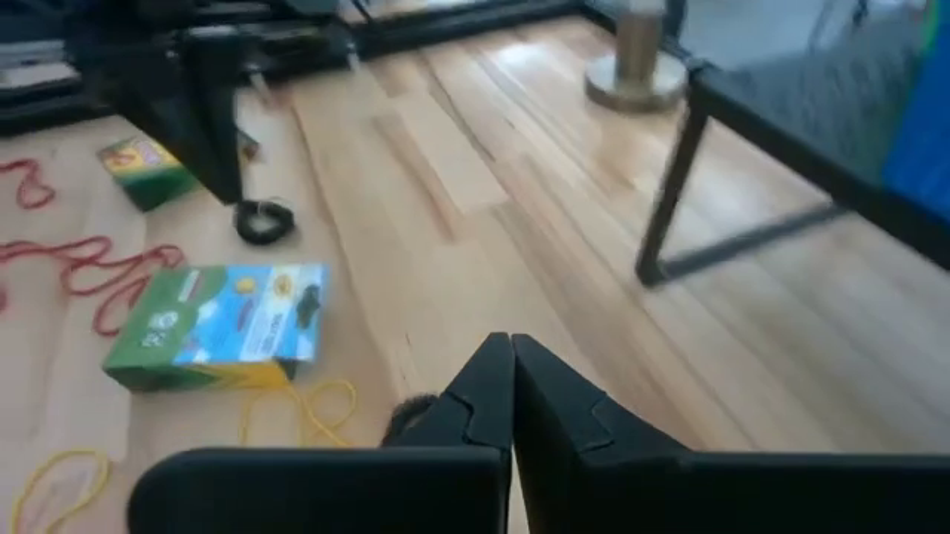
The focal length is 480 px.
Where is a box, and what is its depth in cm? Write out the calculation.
Pixel: (223, 327)
Edges: (122, 330), (319, 323)
Apparent span = sqrt((319 - 122)**2 + (330 - 323)**2) = 197 px
Physical span ~ 11.2 cm
Distance from the camera = focal length * physical span / apparent span = 480 * 11.2 / 197 = 27.3 cm
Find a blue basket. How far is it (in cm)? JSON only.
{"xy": [918, 160], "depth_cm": 14.5}
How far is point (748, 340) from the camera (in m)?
0.281
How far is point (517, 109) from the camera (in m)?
0.475
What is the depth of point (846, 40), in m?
0.238
